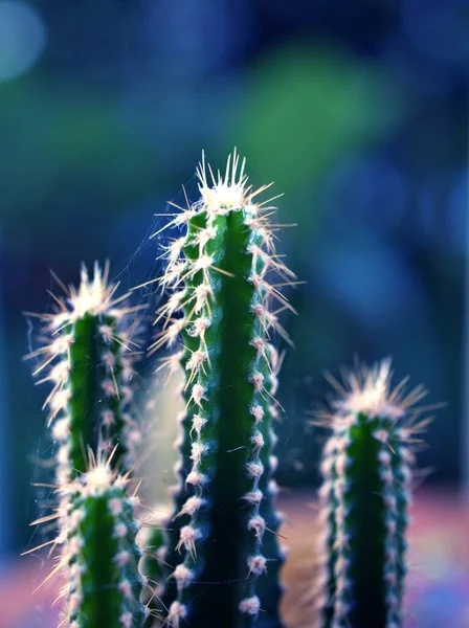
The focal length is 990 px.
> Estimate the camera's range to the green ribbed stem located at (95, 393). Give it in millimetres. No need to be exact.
260mm
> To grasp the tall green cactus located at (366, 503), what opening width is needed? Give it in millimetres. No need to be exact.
25mm
